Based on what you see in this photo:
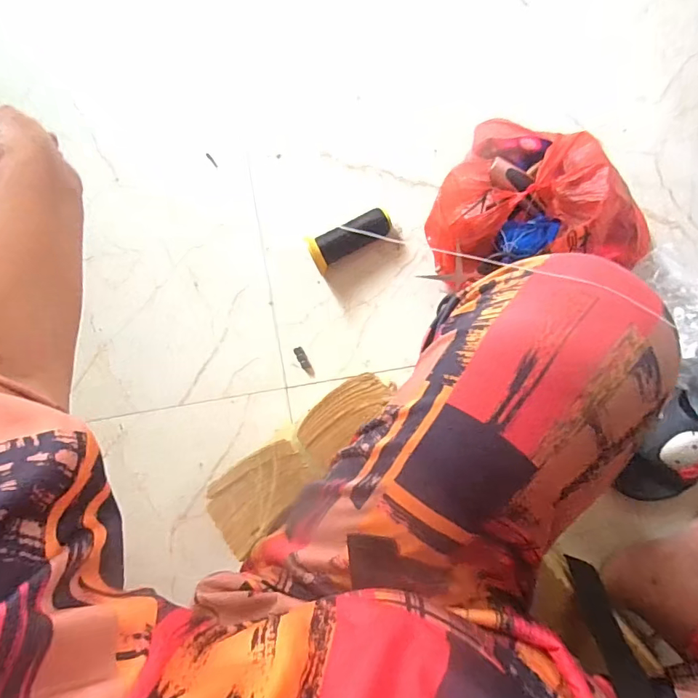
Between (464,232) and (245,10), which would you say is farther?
(245,10)

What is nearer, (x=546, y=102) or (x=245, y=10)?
(x=546, y=102)

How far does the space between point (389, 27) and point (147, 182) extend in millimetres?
458

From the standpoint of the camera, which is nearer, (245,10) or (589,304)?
(589,304)

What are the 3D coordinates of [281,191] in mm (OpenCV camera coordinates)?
(-105, -245, 735)

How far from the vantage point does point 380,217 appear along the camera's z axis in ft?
2.222

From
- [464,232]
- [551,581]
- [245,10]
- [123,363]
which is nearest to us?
[551,581]

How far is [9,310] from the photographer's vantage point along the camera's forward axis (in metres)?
0.241

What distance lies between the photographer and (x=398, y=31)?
0.741 m

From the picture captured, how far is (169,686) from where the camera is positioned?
16.3 centimetres

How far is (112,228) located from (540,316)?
72.7 cm

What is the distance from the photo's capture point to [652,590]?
1.824ft

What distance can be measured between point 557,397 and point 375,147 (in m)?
0.587

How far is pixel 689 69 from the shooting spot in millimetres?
655

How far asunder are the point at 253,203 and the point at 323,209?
0.116 m

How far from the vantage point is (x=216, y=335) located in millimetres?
746

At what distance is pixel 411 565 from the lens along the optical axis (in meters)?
0.307

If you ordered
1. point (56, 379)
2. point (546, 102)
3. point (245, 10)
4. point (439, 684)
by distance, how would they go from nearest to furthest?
point (439, 684), point (56, 379), point (546, 102), point (245, 10)

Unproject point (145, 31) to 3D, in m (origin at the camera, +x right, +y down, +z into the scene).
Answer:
(-0.372, -0.581, 0.865)

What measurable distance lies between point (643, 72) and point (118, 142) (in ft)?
2.650

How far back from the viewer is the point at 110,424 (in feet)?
2.441

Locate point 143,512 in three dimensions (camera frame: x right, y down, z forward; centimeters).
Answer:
(-32.5, 26.0, 74.9)

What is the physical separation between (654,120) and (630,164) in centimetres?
6.7
